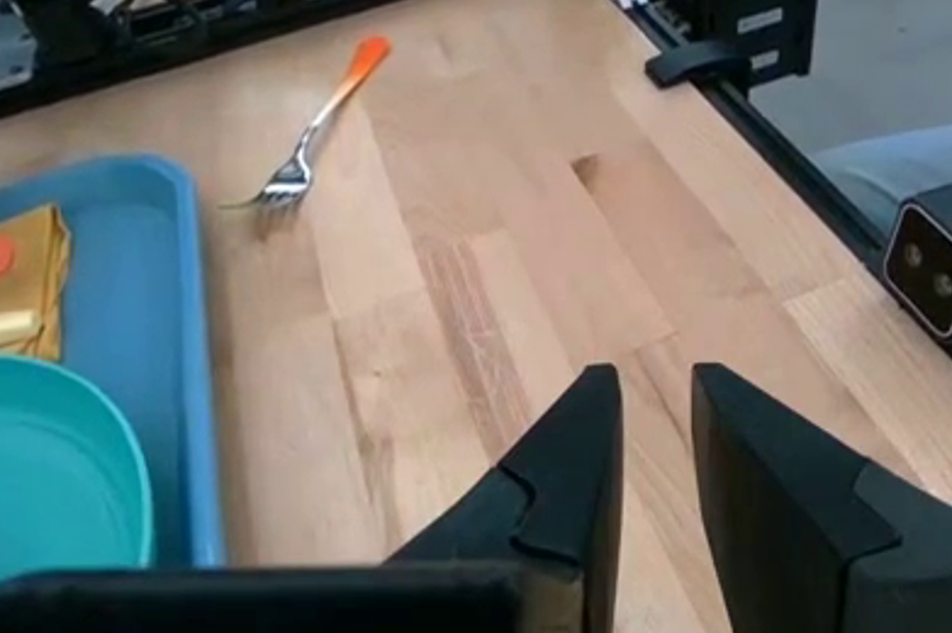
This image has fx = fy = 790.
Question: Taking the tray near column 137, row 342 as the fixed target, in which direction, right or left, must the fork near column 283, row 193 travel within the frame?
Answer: Left

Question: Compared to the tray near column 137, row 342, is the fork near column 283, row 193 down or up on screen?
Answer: Up

